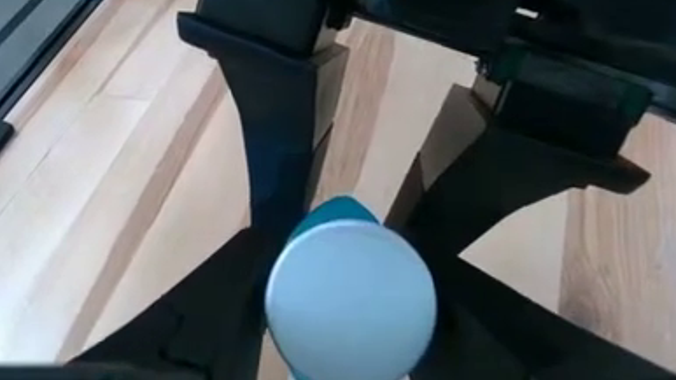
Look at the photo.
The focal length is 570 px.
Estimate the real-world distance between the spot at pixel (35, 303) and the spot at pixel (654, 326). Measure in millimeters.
It comes to 249 millimeters.

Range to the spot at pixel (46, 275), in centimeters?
It's about 25.8 centimeters away.

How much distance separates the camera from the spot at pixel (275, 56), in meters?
Roughly 0.101 meters.

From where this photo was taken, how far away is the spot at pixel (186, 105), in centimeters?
The spot at pixel (186, 105) sits about 31.4 centimeters away.

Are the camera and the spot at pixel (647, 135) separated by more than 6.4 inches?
Yes

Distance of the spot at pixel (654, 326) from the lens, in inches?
It's roughly 8.3 inches from the lens.

